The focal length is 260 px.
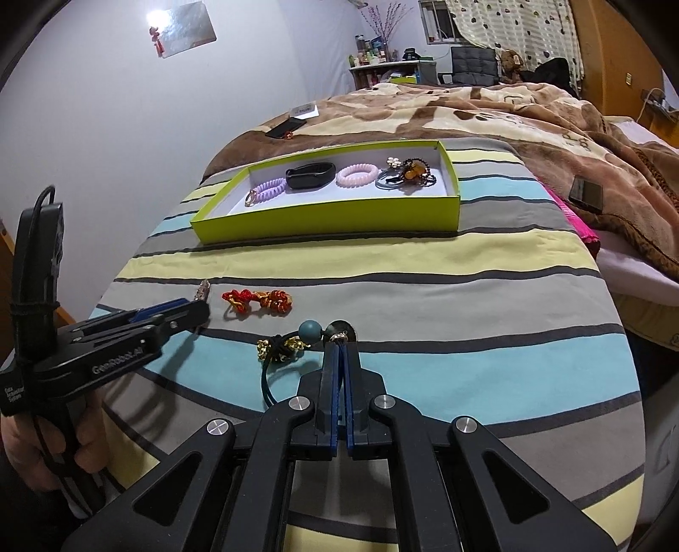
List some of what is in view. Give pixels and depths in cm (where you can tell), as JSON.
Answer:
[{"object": "teal bead", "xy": [308, 330], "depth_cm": 13.4}, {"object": "dark hair tie", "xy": [265, 373]}, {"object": "red knotted cord bracelet", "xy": [261, 298]}]

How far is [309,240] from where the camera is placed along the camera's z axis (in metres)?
0.23

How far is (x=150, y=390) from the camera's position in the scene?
0.15 meters

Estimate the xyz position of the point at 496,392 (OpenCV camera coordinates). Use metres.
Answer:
(0.081, 0.055, 0.108)

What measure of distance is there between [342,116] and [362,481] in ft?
3.16

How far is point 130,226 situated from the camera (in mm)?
1116

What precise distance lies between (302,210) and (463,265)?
0.14 m

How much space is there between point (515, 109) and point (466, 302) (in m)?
1.03

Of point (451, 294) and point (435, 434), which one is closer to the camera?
point (435, 434)

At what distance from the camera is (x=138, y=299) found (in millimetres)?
242

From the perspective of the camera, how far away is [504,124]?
534 millimetres

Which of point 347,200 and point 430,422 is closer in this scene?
point 430,422

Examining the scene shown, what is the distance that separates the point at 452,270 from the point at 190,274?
0.24 metres

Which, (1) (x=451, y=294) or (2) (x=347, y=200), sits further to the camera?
(2) (x=347, y=200)

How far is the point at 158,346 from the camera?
0.11 meters

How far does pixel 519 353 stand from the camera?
11.7 centimetres

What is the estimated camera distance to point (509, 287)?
5.76 inches

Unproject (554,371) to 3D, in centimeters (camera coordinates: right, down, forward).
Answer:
(11.9, 4.8, 10.1)
